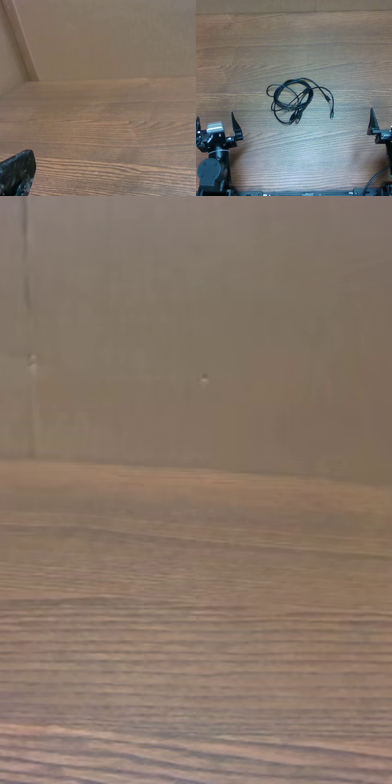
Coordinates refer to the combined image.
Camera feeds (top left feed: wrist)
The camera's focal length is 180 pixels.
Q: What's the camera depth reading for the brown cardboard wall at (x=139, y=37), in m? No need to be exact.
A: Approximately 0.54 metres.
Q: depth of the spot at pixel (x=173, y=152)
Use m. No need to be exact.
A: Approximately 0.30 metres.
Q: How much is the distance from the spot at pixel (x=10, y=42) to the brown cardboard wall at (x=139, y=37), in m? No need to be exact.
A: Approximately 0.48 metres.
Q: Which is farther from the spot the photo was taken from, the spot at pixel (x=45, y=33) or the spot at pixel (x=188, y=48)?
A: The spot at pixel (x=45, y=33).
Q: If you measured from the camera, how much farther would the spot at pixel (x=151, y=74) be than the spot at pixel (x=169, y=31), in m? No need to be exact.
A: Approximately 0.08 metres.
